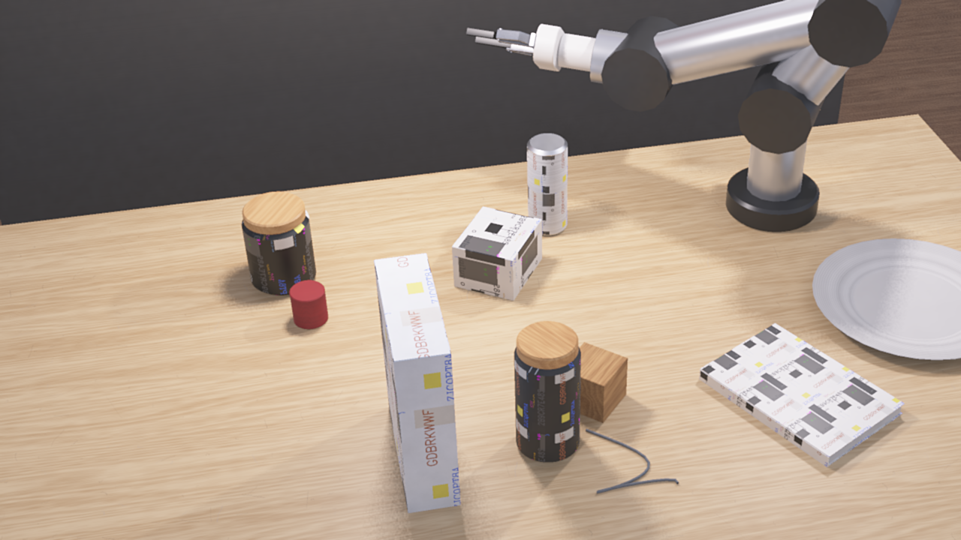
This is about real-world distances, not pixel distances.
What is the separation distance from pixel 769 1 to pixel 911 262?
65.2 centimetres

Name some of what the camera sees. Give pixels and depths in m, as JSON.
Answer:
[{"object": "cube", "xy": [601, 382], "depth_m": 1.441}]

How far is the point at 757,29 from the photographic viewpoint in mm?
1642

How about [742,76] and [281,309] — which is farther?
[742,76]

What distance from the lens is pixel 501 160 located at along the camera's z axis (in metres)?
2.251

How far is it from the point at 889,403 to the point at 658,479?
0.935 ft

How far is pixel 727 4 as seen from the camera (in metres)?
2.149

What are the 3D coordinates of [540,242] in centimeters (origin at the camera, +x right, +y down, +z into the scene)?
(7.8, -3.6, 170.2)

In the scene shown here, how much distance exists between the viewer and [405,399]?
1275mm

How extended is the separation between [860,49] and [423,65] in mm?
782

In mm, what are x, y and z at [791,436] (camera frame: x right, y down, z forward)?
(341, 182, 1429)

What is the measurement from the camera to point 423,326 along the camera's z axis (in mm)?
1285

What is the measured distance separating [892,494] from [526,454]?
386 millimetres

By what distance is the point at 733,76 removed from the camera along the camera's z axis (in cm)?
223.2

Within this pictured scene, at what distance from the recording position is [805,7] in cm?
160.3

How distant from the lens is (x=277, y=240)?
5.323 feet

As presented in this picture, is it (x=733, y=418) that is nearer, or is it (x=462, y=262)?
(x=733, y=418)

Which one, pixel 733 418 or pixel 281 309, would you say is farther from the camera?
pixel 281 309
